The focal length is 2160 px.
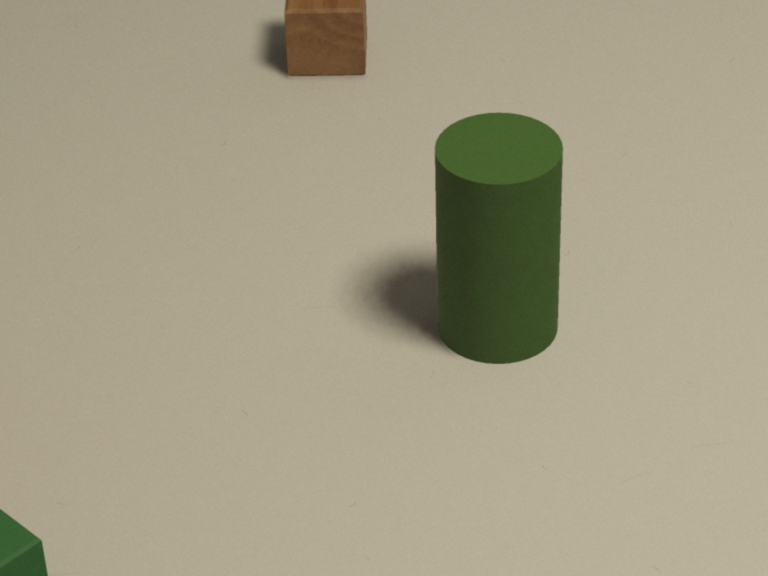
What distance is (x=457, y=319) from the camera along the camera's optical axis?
80.8cm

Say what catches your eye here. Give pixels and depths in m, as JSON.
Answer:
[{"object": "block", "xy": [326, 37], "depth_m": 0.963}]

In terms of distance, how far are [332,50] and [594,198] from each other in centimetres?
14.8

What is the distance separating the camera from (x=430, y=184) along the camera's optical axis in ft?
2.976

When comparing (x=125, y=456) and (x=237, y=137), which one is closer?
(x=125, y=456)

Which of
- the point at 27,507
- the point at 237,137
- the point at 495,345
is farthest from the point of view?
the point at 237,137

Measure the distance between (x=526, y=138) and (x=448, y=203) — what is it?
0.124ft

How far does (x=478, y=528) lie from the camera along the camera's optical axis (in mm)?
744

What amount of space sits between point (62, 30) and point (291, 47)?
0.396 ft

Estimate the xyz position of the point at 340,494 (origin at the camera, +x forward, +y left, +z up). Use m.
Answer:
(0.759, 0.015, -0.072)

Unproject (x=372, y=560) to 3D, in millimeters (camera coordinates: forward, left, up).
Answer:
(733, 4, -92)

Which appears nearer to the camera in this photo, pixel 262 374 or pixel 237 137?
pixel 262 374

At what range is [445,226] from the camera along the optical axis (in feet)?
2.584

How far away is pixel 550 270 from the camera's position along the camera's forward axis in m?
0.798

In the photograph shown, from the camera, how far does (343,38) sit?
96.3cm

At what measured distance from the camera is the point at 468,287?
0.795 m

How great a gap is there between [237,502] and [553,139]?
173 mm

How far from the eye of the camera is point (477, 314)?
80.1cm
